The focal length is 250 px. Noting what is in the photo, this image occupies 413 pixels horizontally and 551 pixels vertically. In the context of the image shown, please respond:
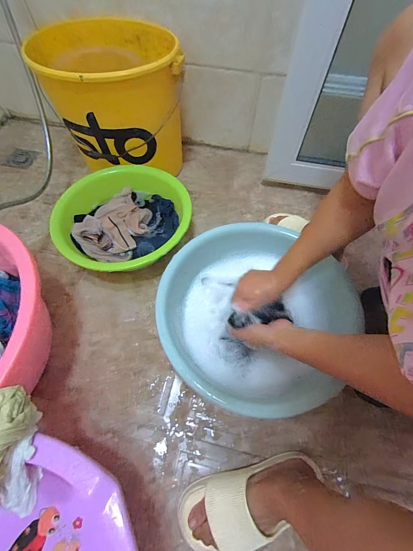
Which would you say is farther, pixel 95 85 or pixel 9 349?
pixel 95 85

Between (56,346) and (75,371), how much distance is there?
7.5 cm

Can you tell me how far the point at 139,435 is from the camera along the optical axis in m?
0.48

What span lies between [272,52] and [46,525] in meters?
1.08

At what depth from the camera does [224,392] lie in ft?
1.34

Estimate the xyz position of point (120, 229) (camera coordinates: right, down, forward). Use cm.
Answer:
(-21.6, -11.6, 62.7)

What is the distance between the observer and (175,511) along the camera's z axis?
1.378 ft

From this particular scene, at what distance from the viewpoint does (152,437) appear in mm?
476

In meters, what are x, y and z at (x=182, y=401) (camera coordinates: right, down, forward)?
(-0.049, 0.257, 0.510)

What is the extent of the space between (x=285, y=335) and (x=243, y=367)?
0.13 metres

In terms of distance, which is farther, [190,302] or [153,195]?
[153,195]

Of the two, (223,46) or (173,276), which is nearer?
(173,276)

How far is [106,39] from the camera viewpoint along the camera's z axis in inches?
24.87

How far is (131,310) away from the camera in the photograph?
598 millimetres

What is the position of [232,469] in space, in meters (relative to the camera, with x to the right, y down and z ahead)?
(0.047, 0.351, 0.451)

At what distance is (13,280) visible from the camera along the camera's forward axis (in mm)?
553

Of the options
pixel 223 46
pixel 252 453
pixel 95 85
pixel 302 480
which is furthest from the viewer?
pixel 223 46

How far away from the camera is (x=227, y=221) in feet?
2.42

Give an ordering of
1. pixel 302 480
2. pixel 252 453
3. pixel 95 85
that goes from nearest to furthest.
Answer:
pixel 302 480 → pixel 252 453 → pixel 95 85

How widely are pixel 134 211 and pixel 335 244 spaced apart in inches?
19.46

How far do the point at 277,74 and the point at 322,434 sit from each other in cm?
87.4

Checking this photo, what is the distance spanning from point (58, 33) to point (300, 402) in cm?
94.2

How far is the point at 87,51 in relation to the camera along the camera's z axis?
2.104ft
